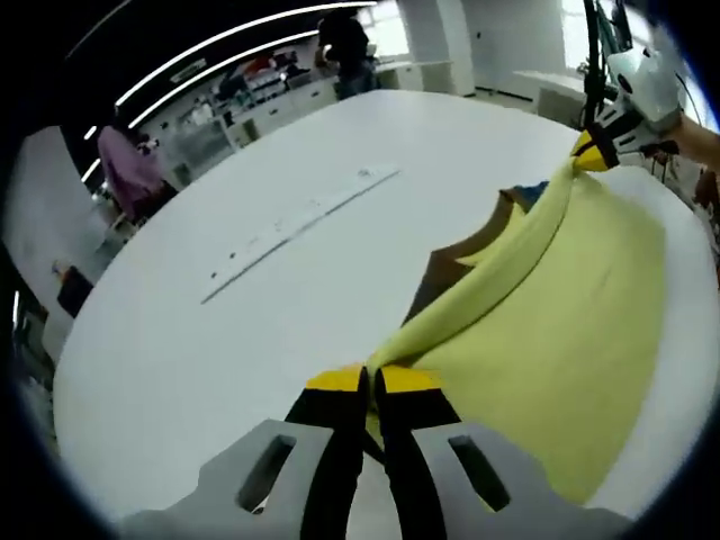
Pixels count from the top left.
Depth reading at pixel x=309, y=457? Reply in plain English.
About 4.7 cm from the camera.
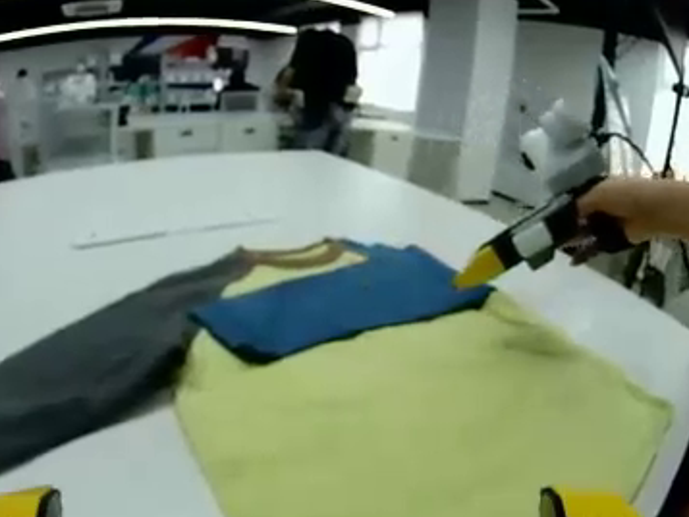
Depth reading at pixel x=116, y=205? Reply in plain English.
About 60.3 cm from the camera.
